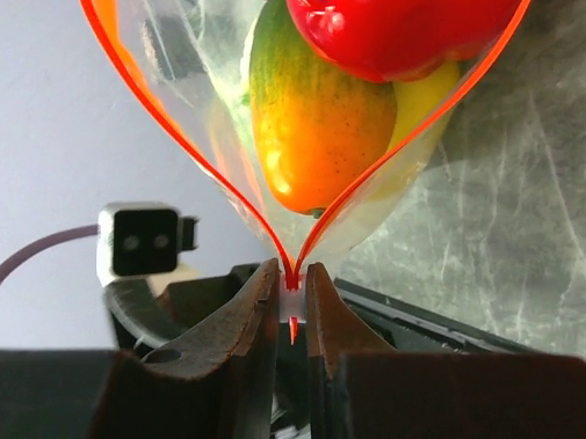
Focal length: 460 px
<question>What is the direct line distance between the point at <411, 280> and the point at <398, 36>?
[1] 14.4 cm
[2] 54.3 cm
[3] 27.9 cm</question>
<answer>[3] 27.9 cm</answer>
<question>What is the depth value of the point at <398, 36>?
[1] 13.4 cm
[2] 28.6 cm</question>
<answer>[1] 13.4 cm</answer>
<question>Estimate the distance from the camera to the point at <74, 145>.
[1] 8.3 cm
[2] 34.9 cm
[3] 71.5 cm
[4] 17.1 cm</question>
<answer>[3] 71.5 cm</answer>
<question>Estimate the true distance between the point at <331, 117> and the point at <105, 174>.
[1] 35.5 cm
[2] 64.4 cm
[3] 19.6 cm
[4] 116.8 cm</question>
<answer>[2] 64.4 cm</answer>
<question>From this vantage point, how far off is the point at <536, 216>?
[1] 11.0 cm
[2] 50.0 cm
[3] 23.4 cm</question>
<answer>[3] 23.4 cm</answer>
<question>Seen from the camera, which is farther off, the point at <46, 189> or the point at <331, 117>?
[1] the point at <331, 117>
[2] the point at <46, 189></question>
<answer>[2] the point at <46, 189></answer>
